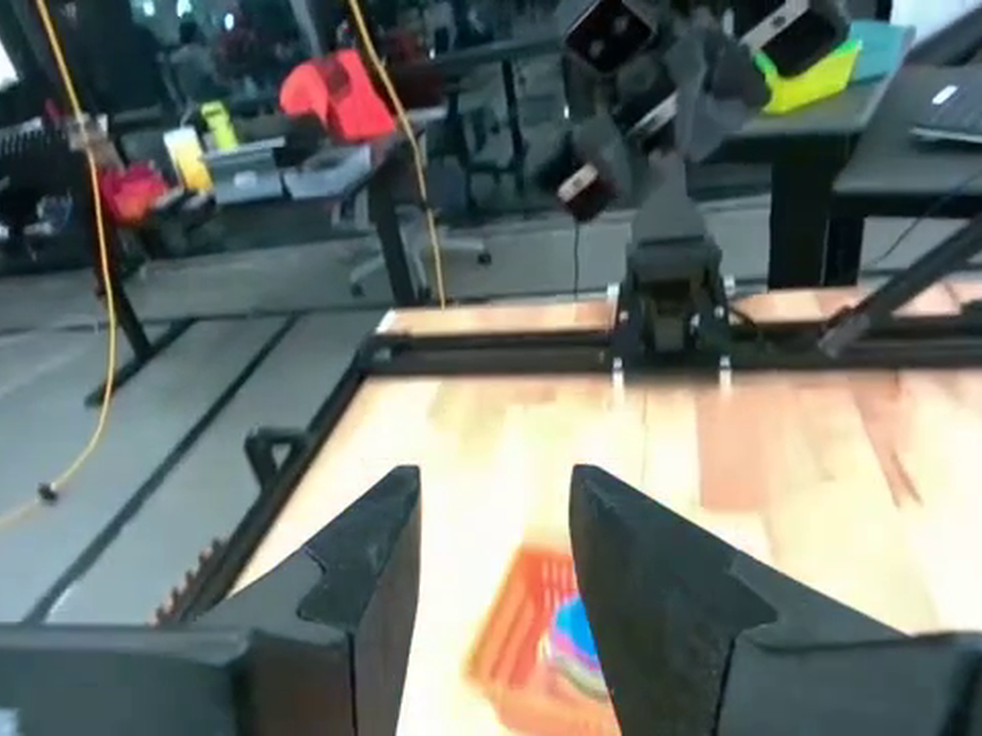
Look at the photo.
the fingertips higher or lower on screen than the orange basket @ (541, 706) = Higher
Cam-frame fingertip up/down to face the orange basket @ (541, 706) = Down
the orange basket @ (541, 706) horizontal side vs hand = Right
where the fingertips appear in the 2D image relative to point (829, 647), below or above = Above
